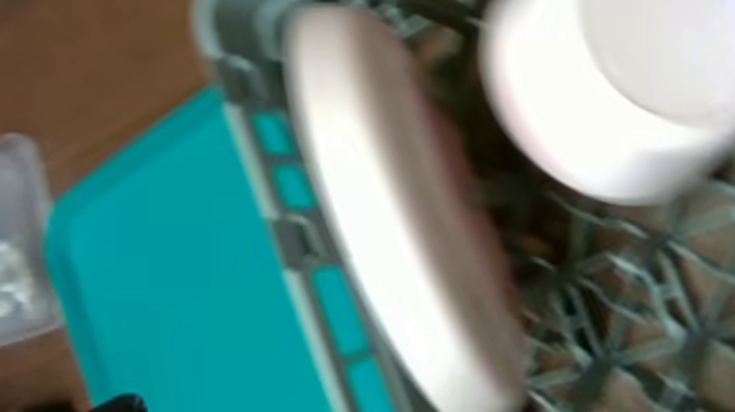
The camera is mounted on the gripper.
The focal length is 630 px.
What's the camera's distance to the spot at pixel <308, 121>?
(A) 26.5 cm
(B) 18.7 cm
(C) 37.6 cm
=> (B) 18.7 cm
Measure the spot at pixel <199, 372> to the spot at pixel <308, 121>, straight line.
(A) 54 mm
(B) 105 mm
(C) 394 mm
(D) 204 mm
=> (C) 394 mm
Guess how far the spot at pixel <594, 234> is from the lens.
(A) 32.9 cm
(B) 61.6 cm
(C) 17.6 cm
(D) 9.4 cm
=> (A) 32.9 cm
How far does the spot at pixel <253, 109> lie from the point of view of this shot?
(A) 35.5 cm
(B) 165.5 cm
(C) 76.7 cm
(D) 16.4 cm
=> (A) 35.5 cm
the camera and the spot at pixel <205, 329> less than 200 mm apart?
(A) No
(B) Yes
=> (A) No
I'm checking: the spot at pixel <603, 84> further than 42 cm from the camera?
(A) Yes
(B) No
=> (B) No
